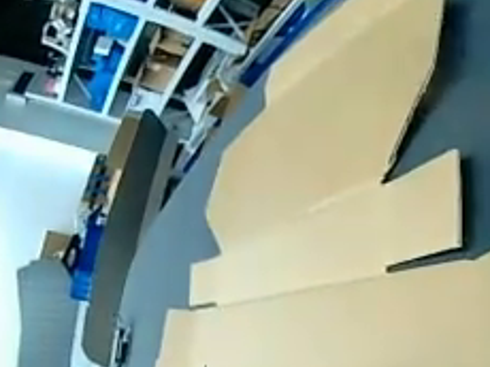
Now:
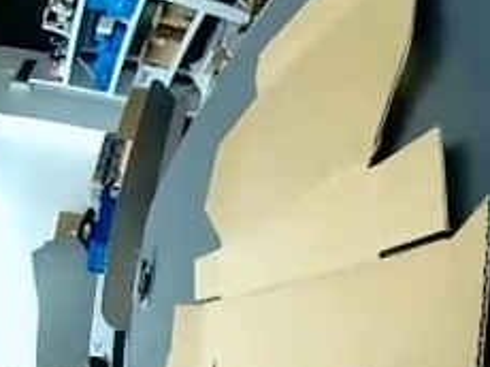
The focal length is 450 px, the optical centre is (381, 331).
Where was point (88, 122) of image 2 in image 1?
[80, 142]
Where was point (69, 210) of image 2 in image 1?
[56, 230]
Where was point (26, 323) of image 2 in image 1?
[7, 342]
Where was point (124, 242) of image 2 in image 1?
[109, 270]
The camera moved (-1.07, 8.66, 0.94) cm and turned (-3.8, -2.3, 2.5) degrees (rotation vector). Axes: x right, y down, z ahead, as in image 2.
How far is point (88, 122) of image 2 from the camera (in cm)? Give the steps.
In image 1: (80, 142)
Lens distortion: too large to triangulate
Depth by eye ~ 273.2 cm
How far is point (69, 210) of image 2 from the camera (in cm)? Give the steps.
In image 1: (56, 230)
Lens distortion: too large to triangulate
Depth by eye ~ 279.8 cm
